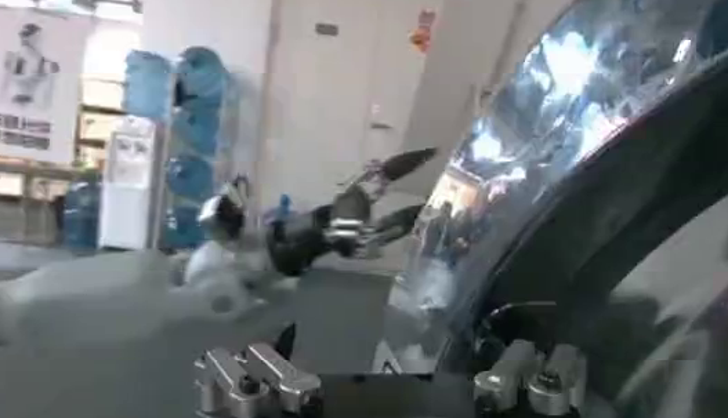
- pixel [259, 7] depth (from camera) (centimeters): 309.3
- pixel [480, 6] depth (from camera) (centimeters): 132.8
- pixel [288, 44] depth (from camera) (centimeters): 313.9
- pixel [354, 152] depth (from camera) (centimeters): 325.0
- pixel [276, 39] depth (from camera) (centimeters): 313.3
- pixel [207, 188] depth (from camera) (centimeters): 297.0
